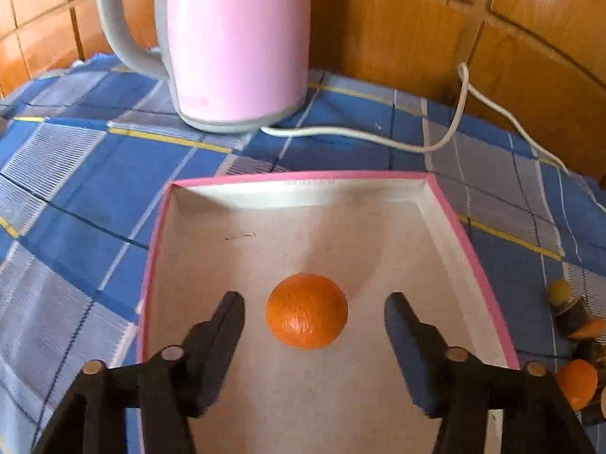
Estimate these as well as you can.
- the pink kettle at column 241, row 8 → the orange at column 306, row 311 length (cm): 21.1
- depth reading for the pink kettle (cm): 16.8
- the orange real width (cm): 3.8
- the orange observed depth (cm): 12.1
